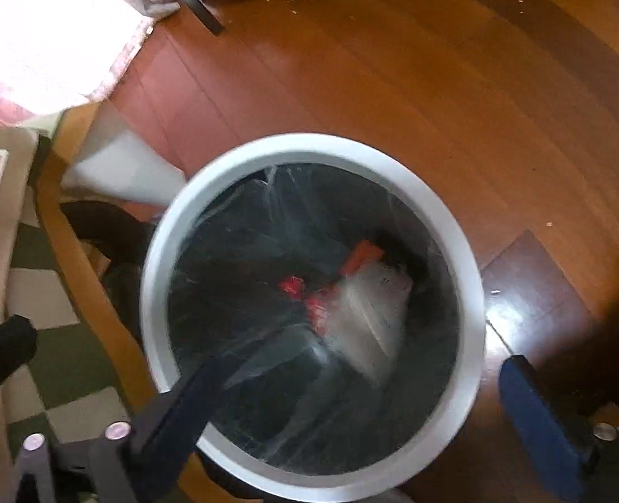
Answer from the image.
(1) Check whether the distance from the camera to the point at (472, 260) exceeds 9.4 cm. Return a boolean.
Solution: true
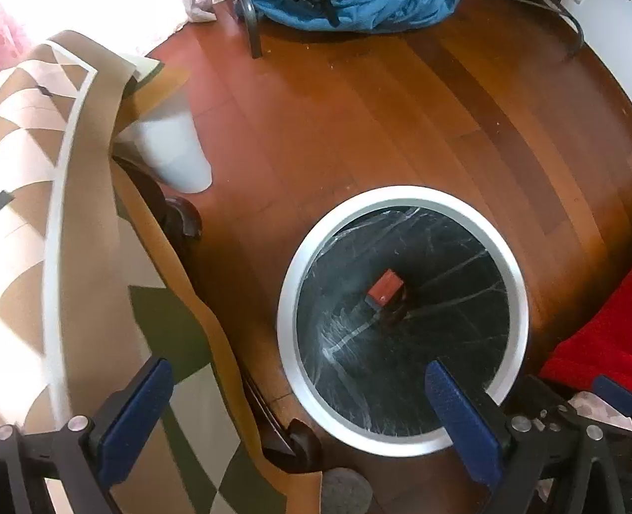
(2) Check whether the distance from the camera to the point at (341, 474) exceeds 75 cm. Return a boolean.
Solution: false
